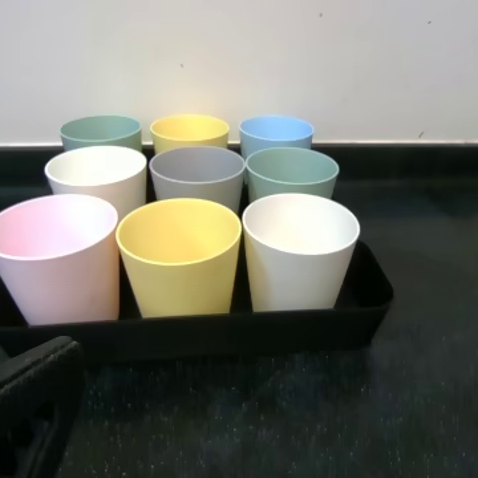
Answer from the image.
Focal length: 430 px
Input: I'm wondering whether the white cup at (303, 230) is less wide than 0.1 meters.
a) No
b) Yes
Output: b)
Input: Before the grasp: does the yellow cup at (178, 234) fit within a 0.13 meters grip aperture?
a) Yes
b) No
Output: a)
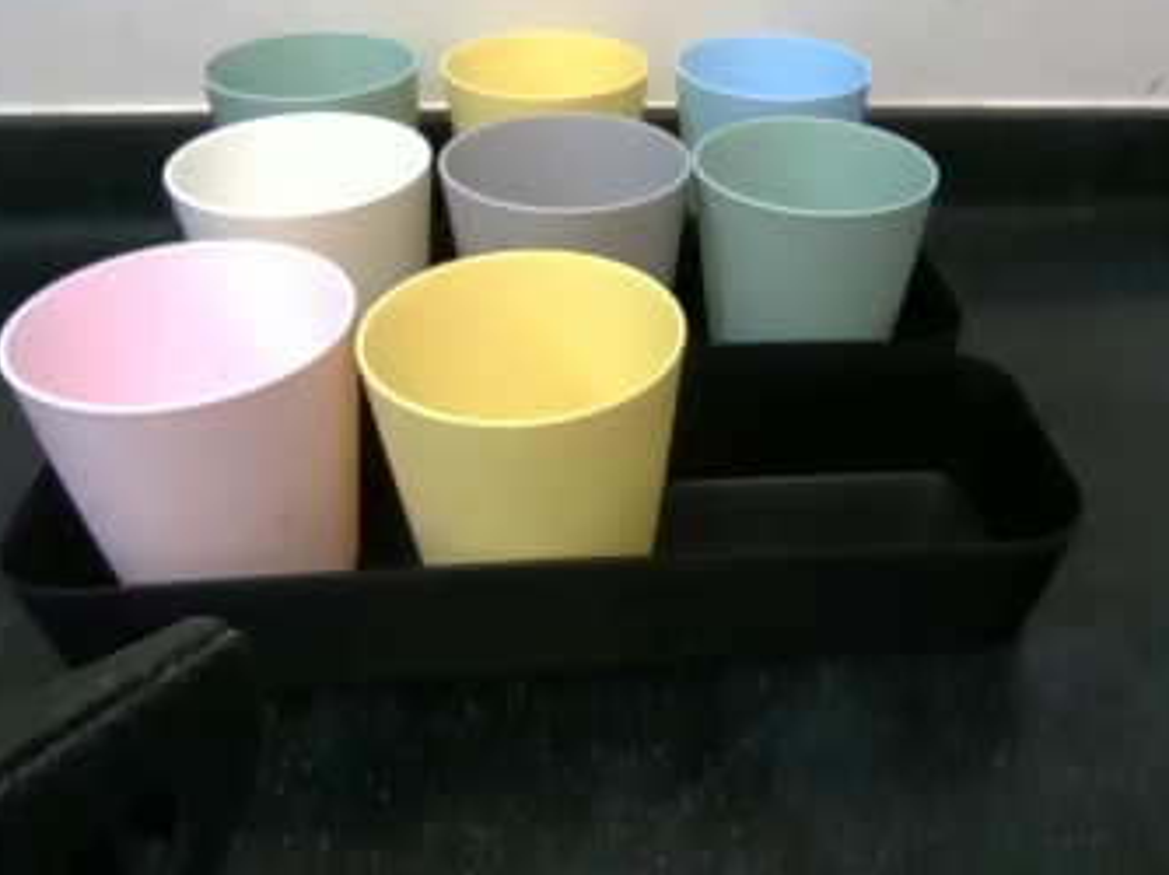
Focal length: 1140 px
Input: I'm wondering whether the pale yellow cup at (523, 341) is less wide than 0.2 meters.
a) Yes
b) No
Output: a)
